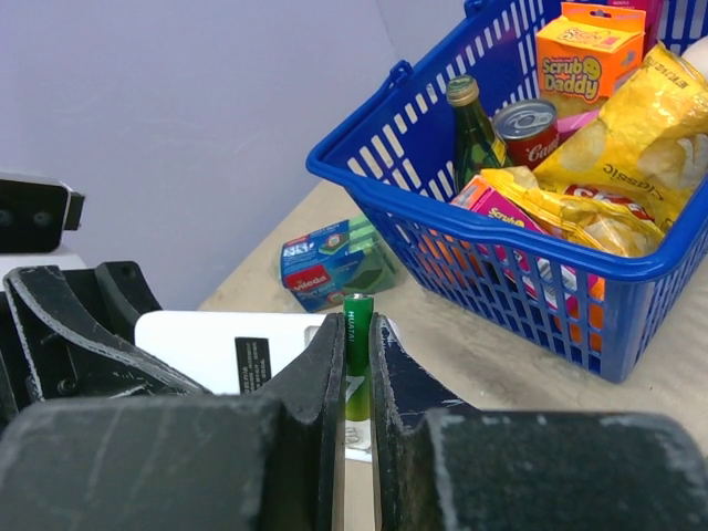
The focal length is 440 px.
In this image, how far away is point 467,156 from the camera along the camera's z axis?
1.393ft

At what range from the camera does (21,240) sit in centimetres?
23.0

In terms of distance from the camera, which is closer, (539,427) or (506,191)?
(539,427)

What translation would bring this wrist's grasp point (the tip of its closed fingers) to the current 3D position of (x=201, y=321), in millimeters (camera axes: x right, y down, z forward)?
(-68, 3, 38)

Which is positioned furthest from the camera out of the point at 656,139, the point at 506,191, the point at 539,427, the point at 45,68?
the point at 45,68

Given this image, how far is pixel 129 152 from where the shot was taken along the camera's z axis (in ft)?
1.84

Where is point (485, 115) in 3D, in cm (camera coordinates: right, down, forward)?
(11.4, -14.5, 40.2)

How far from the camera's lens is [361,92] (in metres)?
0.78

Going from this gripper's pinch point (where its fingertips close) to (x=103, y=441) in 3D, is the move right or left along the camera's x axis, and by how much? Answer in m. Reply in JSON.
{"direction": "left", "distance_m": 0.018}

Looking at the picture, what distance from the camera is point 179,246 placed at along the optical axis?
2.121ft

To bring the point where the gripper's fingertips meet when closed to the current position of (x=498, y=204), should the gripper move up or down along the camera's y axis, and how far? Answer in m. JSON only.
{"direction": "up", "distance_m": 0.066}

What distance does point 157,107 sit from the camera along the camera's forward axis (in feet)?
1.86

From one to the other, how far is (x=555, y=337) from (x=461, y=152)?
0.20 m

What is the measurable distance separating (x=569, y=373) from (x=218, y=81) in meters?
0.57

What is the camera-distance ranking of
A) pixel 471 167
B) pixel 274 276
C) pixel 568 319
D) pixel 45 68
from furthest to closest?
1. pixel 274 276
2. pixel 45 68
3. pixel 471 167
4. pixel 568 319

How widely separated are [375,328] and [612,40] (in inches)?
17.72

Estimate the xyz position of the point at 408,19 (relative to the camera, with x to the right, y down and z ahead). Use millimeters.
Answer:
(77, -425, 725)

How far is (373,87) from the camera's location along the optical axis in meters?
0.80

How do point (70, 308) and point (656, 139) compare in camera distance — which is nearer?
point (70, 308)

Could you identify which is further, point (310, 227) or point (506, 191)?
point (310, 227)

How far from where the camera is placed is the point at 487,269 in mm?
330

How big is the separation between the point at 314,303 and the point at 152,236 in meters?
0.27

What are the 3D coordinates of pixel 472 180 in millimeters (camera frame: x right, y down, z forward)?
(106, -88, 418)

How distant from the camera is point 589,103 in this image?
1.530 feet

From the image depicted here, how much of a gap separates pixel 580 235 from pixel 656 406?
147mm

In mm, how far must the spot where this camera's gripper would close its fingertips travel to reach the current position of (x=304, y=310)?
418

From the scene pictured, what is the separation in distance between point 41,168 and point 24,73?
102 mm
